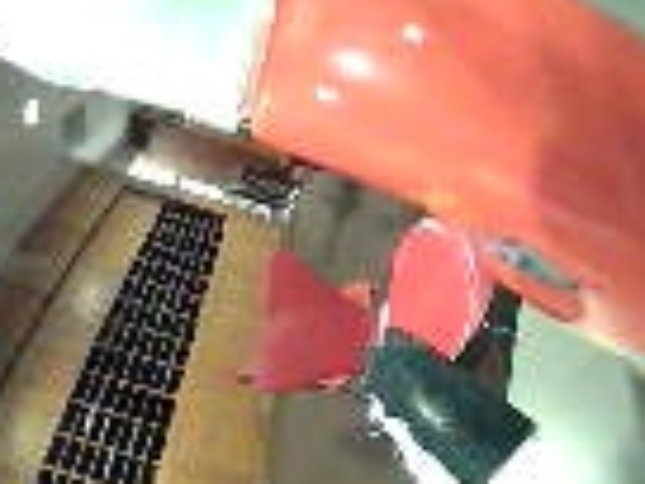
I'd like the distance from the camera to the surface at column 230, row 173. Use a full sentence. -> The distance from the camera to the surface at column 230, row 173 is 15.9ft.
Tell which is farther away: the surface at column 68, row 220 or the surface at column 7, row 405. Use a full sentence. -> As for the surface at column 68, row 220 and the surface at column 7, row 405, the farther away is the surface at column 68, row 220.
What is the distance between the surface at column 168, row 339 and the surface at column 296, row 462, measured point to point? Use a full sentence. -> The segment joining the surface at column 168, row 339 and the surface at column 296, row 462 has a length of 5.1ft.
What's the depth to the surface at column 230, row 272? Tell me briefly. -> The surface at column 230, row 272 sits 11.9ft from the camera.
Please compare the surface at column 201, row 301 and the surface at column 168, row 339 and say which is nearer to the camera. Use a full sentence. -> Looking at the surface at column 201, row 301 and the surface at column 168, row 339, the camera sits closer to the surface at column 168, row 339.
